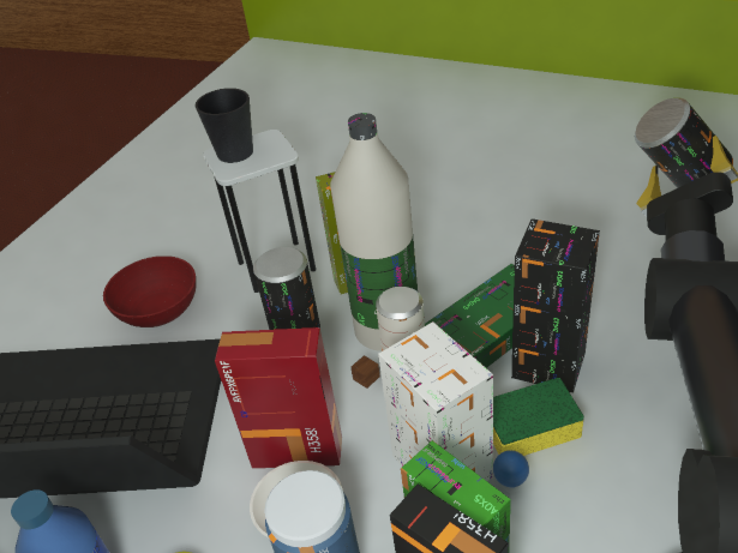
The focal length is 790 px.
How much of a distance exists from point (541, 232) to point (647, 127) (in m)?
0.21

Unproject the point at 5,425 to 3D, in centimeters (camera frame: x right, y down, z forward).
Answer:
(-43.3, 17.8, 96.6)

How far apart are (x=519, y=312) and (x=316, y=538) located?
0.35 metres

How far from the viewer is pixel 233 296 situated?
1.12 m

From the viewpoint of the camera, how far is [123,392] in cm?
98.5

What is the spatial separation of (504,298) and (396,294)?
0.18 metres

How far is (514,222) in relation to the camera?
117.8 centimetres

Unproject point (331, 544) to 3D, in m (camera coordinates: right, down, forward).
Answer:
(-0.032, 0.230, 0.677)

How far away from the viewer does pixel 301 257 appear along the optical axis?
973mm

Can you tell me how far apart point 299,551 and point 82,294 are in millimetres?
630

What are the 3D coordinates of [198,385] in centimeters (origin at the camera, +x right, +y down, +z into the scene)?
(-20.9, 13.4, 98.1)

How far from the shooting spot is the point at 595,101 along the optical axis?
1.42 m

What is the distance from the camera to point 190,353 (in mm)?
1024

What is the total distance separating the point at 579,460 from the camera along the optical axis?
0.85 m

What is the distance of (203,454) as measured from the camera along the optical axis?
904 mm

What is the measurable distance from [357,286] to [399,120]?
0.57m

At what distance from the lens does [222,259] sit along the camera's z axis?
1181mm
